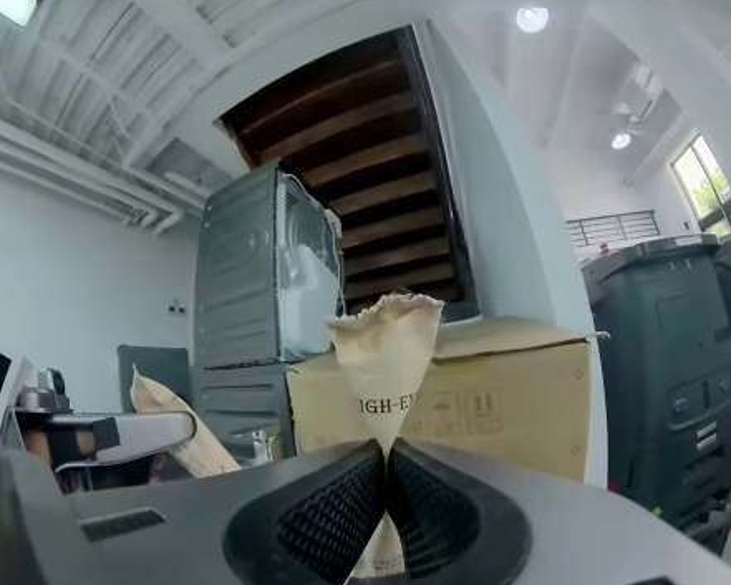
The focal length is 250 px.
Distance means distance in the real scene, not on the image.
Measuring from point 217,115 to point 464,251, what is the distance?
6.710 ft

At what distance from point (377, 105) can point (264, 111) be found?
73.4cm

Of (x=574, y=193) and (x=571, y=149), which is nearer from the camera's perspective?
(x=571, y=149)

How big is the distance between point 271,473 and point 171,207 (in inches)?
100.25

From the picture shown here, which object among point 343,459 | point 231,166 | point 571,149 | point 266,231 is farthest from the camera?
point 571,149

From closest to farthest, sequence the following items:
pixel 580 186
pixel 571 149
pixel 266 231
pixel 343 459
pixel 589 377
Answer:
pixel 343 459 < pixel 589 377 < pixel 266 231 < pixel 571 149 < pixel 580 186

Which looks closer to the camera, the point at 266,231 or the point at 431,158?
the point at 266,231

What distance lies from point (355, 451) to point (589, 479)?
638 millimetres

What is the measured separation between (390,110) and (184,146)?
5.060ft

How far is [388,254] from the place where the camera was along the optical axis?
2150 mm

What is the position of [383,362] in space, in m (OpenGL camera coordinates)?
(0.007, -0.029, -0.100)

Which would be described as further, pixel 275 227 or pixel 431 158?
pixel 431 158

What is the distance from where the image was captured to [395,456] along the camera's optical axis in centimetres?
9.2

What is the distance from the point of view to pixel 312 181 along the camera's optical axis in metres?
1.745

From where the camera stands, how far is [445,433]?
322mm

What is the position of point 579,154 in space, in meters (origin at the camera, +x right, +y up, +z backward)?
(3.045, 2.114, -2.678)

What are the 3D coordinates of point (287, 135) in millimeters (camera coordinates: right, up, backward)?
(-557, 1093, -1595)

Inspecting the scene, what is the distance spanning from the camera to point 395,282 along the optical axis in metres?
2.305

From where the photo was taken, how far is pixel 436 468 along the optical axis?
0.074 m

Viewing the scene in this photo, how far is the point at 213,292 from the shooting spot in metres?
0.971

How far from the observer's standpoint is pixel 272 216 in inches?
36.68

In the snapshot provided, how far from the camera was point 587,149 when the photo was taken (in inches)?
101.85

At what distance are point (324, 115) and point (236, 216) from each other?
0.995 metres
